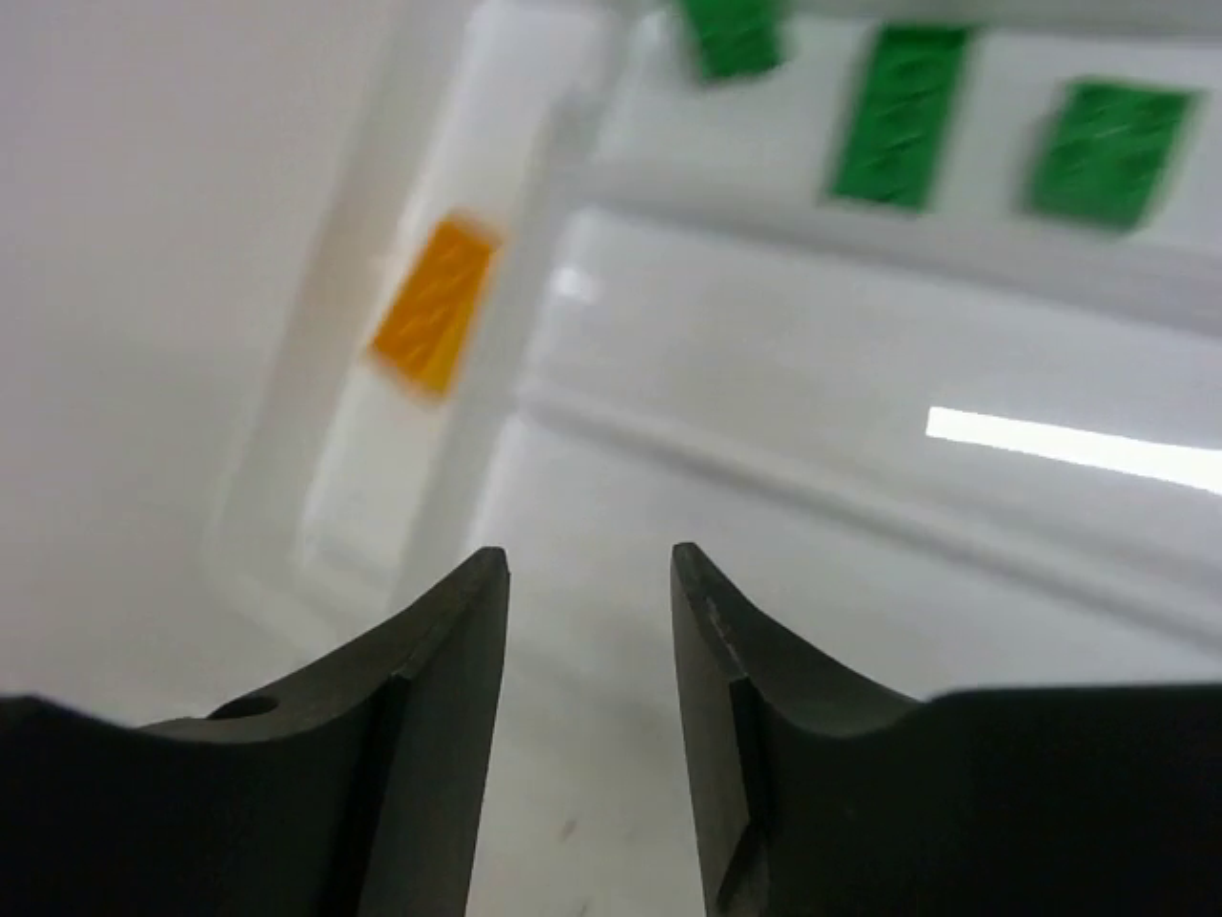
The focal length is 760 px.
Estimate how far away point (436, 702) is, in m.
0.094
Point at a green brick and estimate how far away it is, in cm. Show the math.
Location: (909, 85)
Opposite edges: (857, 100), (948, 124)
Span in the image = √((948 − 857)² + (124 − 100)²) = 94 px
Real span ≈ 2.8 cm
Depth = focal length × real span / span in the image = 760 × 2.8 / 94 = 22.6 cm
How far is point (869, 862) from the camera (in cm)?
4.5
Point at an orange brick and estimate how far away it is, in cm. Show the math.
Location: (422, 335)
Opposite edges: (404, 375), (482, 228)
Span in the image = √((482 − 404)² + (375 − 228)²) = 166 px
Real span ≈ 6.2 cm
Depth = focal length × real span / span in the image = 760 × 6.2 / 166 = 28.4 cm
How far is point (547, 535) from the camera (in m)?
0.275
